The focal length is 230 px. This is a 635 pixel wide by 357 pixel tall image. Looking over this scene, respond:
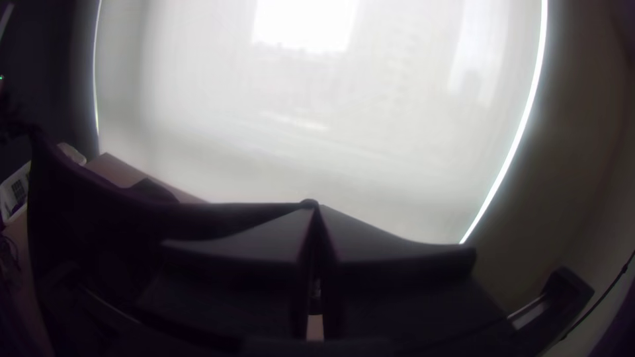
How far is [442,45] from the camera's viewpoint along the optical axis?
46.5 cm

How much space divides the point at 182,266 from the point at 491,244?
34.10 inches

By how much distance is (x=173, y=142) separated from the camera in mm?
711

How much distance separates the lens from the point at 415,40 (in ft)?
1.560

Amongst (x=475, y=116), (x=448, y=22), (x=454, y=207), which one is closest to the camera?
(x=448, y=22)

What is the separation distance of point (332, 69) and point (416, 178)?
1.253 ft

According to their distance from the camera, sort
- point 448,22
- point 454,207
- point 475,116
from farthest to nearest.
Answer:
point 454,207, point 475,116, point 448,22

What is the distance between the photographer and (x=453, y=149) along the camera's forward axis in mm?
562

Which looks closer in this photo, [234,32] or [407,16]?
[407,16]

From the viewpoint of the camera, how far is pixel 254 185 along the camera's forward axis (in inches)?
28.03

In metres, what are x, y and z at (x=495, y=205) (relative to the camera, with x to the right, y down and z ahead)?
(0.598, 0.182, 0.581)

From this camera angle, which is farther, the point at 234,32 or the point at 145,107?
the point at 145,107

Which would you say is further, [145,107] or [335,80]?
[145,107]

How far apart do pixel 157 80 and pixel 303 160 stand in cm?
60.2

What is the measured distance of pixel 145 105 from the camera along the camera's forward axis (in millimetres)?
679

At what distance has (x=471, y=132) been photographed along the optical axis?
0.534m

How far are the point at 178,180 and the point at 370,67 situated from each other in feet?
2.617

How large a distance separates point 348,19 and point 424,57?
0.208 meters

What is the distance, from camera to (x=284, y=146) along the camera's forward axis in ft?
2.104

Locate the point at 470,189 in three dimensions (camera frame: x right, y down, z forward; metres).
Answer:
(0.483, 0.120, 0.596)

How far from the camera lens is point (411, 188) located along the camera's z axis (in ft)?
2.057

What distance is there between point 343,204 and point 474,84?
0.523 meters

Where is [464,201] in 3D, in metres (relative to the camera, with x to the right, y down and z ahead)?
(0.475, 0.161, 0.614)
